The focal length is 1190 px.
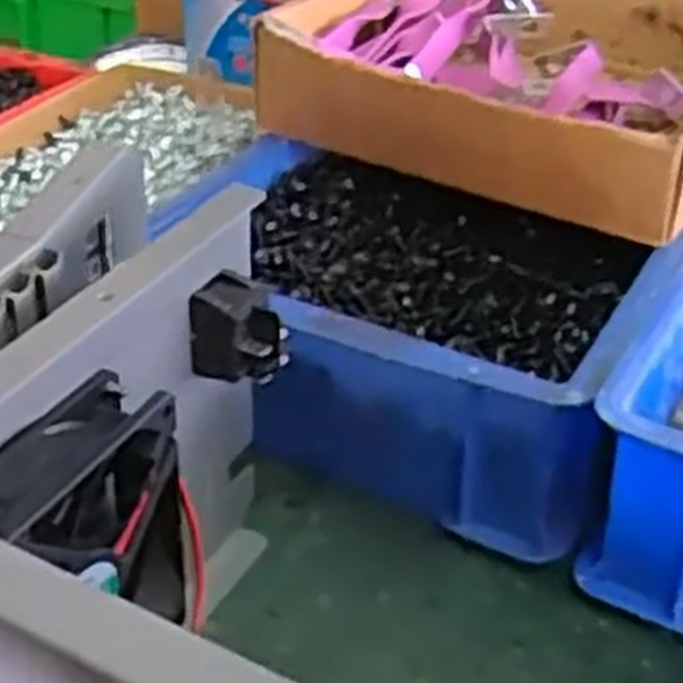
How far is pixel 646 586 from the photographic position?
0.43 metres

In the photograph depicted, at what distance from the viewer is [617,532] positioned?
42.5 centimetres

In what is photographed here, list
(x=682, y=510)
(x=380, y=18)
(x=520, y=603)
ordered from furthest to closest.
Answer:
1. (x=380, y=18)
2. (x=520, y=603)
3. (x=682, y=510)

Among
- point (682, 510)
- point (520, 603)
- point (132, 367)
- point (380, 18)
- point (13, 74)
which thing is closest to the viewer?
point (132, 367)

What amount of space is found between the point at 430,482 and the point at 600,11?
0.30m

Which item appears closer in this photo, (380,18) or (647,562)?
(647,562)

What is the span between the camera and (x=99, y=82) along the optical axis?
703 millimetres

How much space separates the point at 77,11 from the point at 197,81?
0.45 m

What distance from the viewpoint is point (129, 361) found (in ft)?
1.18

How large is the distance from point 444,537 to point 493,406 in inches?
2.71

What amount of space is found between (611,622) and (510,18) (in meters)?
0.32

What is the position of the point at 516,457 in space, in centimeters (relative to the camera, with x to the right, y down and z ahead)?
(6.3, 4.1, 43.8)

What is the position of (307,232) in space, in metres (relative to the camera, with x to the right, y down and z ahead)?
(-0.016, -0.051, 0.556)

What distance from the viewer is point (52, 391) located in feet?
1.09

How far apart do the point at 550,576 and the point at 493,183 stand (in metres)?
0.17

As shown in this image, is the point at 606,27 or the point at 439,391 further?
the point at 606,27

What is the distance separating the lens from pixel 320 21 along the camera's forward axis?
594mm

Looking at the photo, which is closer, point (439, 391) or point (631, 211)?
point (439, 391)

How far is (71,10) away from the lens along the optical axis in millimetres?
1091

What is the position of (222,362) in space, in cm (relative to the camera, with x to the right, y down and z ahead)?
(-3.9, 0.7, 39.4)

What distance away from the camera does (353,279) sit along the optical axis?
0.54 meters

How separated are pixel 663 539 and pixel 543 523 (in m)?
0.05

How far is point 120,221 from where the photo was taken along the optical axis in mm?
406
